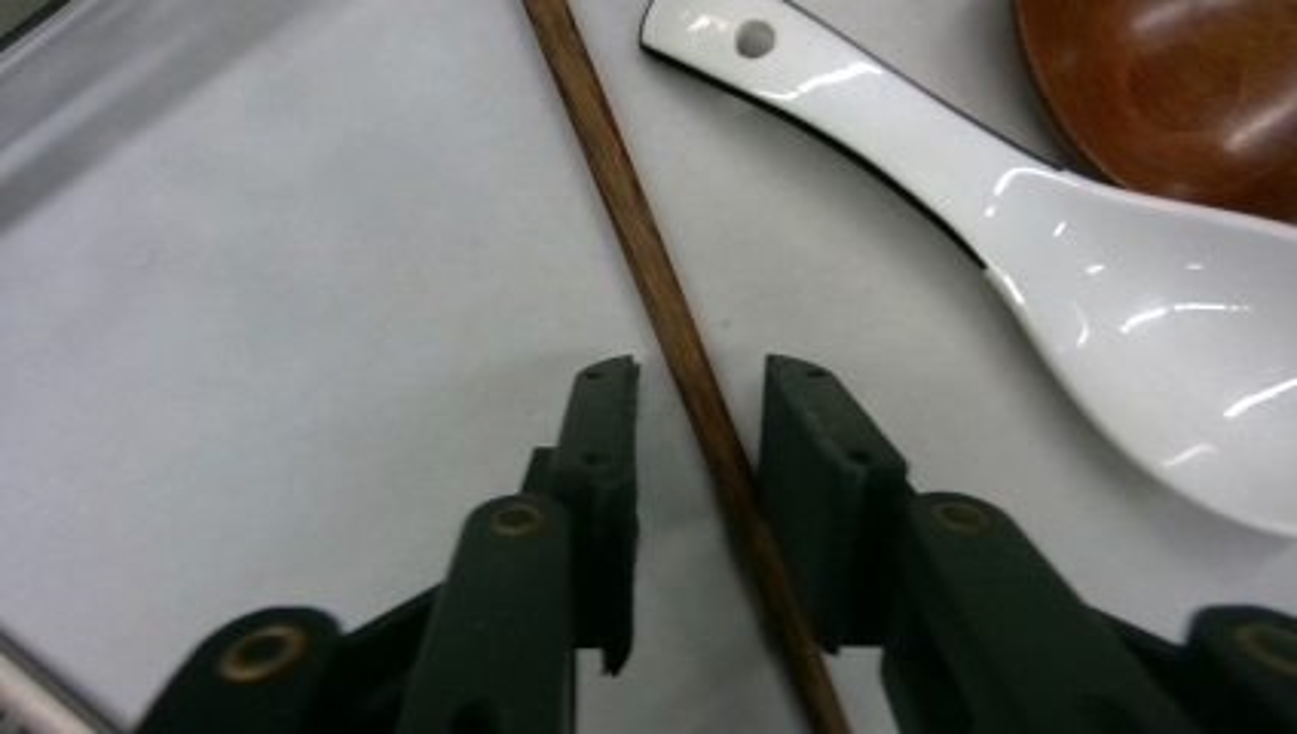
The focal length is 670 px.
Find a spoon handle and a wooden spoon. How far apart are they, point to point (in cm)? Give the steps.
Spoon handle: at (750, 41), depth ≈ 10.6 cm
Wooden spoon: at (1163, 71), depth ≈ 10.2 cm
Gap in the image plane ≈ 6.4 cm
Depth gap = 10.6 - 10.2 = 0.4 cm
Straight-line distance = sqrt(gap in the image plane^2 + depth gap^2) = sqrt(6.4^2 + 0.4^2) = 6.4 cm
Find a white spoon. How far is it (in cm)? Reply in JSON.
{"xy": [1145, 282], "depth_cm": 10.0}
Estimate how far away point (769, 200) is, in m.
0.112
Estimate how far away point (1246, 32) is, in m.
0.100
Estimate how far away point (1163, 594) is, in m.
0.110
